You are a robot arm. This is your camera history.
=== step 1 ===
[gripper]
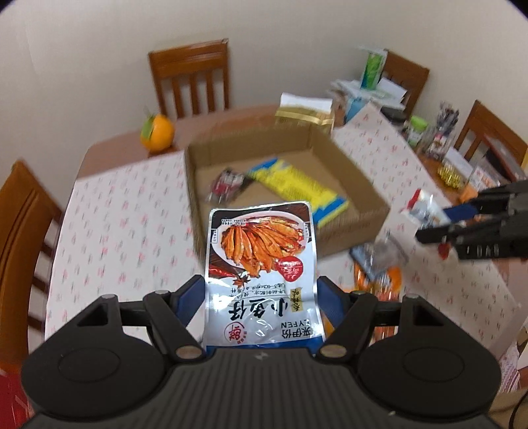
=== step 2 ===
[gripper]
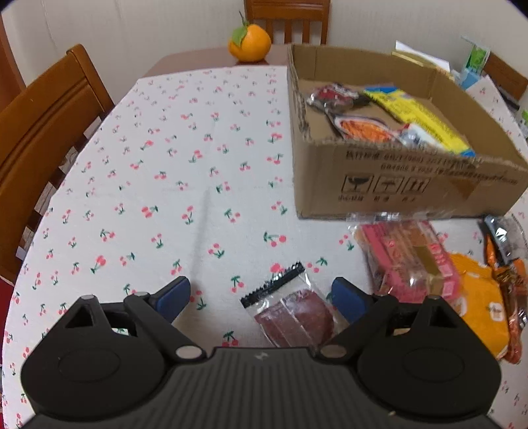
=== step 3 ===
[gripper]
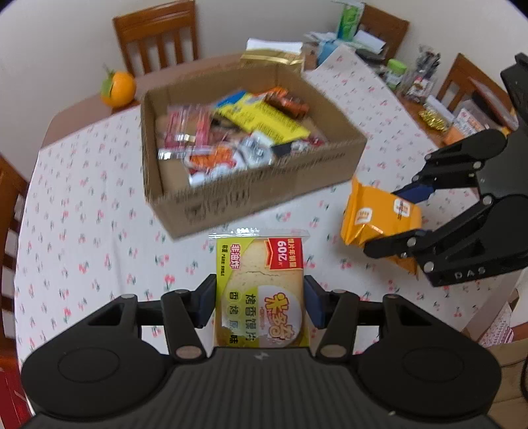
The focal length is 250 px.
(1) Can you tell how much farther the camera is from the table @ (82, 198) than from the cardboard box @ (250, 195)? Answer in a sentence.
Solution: The gap is 4 centimeters.
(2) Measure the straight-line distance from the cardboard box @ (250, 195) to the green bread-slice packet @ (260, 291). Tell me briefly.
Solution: Close to 14 centimeters.
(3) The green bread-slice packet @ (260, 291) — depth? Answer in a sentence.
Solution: It's 14 centimeters away.
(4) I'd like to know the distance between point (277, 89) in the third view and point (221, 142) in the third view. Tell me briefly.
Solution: 19 centimeters or so.
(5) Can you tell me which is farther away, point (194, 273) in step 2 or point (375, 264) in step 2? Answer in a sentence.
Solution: Point (194, 273) in step 2 is further away.
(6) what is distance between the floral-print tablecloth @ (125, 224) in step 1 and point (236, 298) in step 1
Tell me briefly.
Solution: roughly 32 centimeters
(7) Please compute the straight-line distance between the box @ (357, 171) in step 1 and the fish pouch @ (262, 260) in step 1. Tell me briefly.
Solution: 27 centimeters
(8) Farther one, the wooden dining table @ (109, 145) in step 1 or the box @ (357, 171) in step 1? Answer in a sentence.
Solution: I'd go with the wooden dining table.
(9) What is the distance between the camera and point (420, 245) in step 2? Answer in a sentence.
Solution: I'd say 14 centimeters.
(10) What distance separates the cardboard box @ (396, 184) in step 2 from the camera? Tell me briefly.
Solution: Looks like 15 centimeters.
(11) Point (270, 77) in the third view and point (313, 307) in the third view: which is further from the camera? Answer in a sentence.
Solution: It's point (270, 77) in the third view.
